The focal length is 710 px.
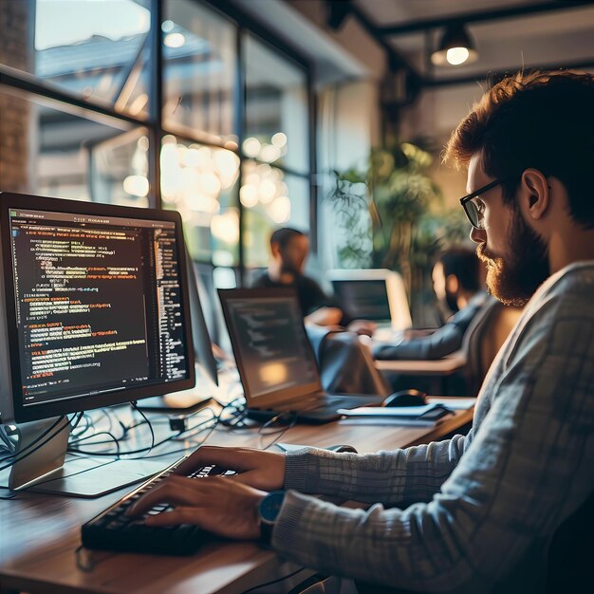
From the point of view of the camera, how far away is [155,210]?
4.95 ft

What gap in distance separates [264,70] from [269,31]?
19.4 inches

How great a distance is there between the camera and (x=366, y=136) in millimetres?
6770

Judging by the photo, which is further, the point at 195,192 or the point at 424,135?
the point at 424,135

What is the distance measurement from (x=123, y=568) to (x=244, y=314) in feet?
3.58

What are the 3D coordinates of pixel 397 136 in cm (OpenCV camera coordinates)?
(105, -169, 749)

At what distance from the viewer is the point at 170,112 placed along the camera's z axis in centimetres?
485

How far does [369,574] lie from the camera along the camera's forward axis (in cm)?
83

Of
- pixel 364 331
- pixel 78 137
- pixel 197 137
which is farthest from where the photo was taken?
pixel 78 137

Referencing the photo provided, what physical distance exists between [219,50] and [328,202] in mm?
1778

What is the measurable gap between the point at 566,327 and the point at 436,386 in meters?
2.92

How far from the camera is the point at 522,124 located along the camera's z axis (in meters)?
1.00

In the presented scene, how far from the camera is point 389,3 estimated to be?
6031 millimetres

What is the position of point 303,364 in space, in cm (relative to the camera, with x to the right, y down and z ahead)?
(2, 20, 209)

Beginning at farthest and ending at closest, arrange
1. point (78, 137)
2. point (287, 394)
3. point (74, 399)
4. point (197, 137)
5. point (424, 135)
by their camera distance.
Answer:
point (78, 137) → point (424, 135) → point (197, 137) → point (287, 394) → point (74, 399)

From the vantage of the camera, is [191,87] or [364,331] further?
[191,87]

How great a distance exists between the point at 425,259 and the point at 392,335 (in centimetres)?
216

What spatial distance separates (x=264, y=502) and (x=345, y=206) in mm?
5473

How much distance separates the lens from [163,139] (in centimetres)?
427

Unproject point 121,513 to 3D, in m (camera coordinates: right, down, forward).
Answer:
(-0.24, 0.29, 0.97)

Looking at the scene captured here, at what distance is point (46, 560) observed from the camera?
2.89 feet

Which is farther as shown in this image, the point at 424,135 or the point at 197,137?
the point at 424,135

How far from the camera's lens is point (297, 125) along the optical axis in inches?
254
